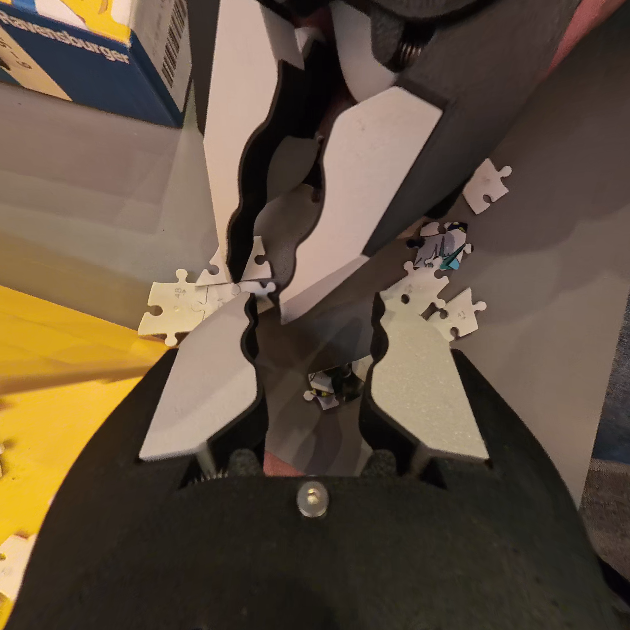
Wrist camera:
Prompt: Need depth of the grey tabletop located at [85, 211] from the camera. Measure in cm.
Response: 13.8 cm

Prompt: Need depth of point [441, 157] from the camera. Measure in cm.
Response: 6.4 cm

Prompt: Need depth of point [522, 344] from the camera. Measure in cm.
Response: 16.4 cm

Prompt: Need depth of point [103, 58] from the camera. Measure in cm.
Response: 10.1 cm

